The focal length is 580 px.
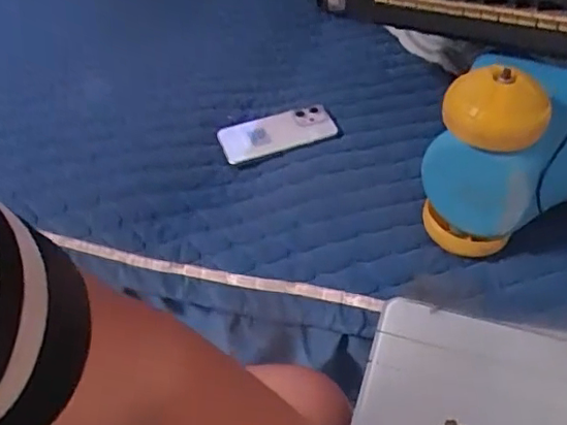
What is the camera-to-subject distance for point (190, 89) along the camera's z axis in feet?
3.369

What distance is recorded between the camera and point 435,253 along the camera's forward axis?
67.5cm

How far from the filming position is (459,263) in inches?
25.93

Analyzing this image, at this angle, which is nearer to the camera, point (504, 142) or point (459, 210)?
point (504, 142)

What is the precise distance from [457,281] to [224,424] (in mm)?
380

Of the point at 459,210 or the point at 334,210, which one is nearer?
the point at 459,210

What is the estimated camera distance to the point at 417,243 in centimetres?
68.8

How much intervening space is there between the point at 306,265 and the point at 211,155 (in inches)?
9.00

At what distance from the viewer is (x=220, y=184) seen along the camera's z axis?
0.793 metres

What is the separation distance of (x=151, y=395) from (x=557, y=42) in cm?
57.2

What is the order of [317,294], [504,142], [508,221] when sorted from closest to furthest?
1. [504,142]
2. [508,221]
3. [317,294]

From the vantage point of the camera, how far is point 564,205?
25.34 inches

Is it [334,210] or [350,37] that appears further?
[350,37]

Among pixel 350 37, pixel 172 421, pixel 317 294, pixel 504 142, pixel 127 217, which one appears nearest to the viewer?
pixel 172 421

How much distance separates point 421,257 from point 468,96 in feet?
0.667

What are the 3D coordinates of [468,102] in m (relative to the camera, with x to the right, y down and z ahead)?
(0.174, -0.104, 0.545)

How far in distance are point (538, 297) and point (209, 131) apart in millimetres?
480

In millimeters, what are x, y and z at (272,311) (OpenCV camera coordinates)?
(-13, 117, 690)

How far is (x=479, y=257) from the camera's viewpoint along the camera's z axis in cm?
65.3

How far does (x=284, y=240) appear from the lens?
2.321ft

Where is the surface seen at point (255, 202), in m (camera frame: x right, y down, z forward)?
(-0.037, -0.013, 0.768)

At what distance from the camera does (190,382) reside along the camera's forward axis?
326mm

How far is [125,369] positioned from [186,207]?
47.7cm
